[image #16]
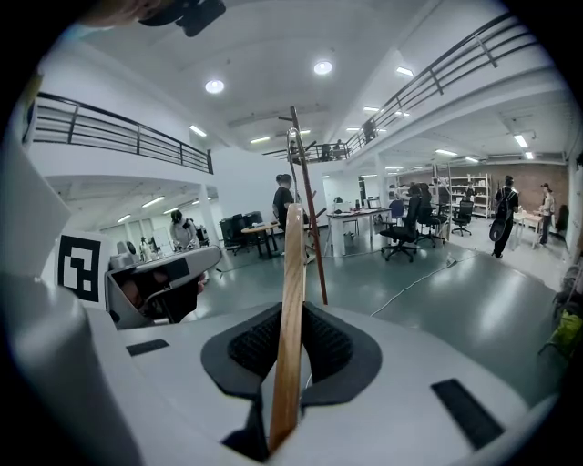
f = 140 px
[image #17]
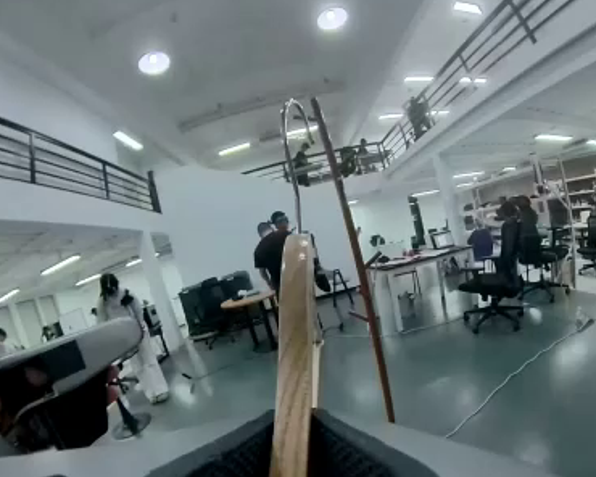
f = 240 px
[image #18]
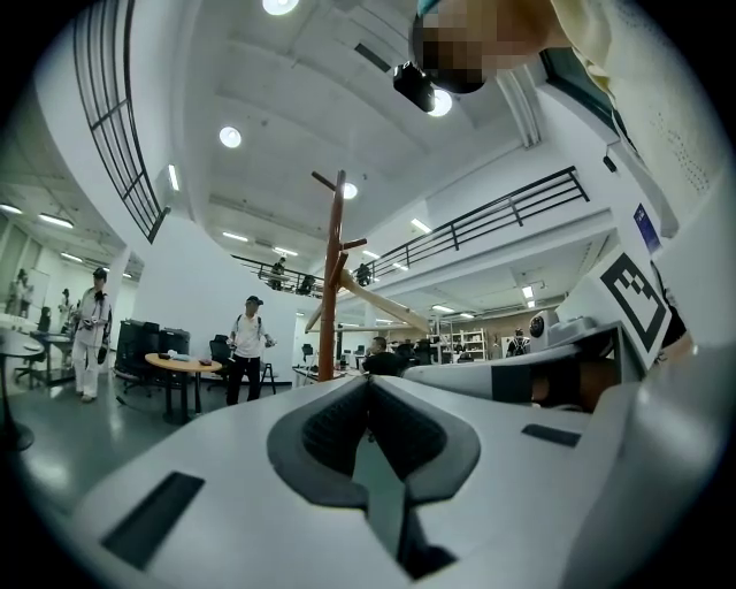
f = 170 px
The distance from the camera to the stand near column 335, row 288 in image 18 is 1.3 feet.
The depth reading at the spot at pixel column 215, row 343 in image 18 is 10.1 feet.
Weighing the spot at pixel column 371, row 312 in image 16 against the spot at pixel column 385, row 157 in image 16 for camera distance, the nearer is the spot at pixel column 371, row 312 in image 16.
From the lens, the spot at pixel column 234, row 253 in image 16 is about 13.9 feet away.
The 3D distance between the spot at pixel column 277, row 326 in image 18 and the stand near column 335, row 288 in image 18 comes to 15.3 feet.
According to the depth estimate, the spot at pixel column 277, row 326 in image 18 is 14.3 feet from the camera.
